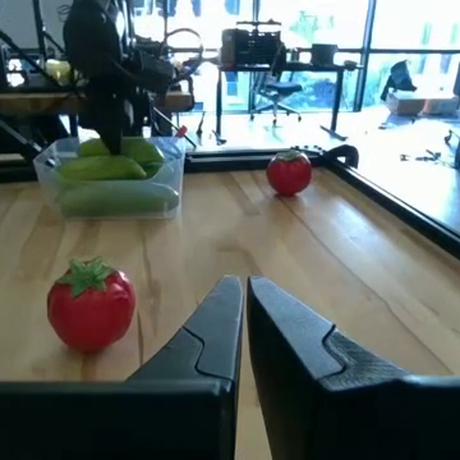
Does the red tomato at (91, 298) lie closer than 11 cm to the tips of the claw? True or false? -> false
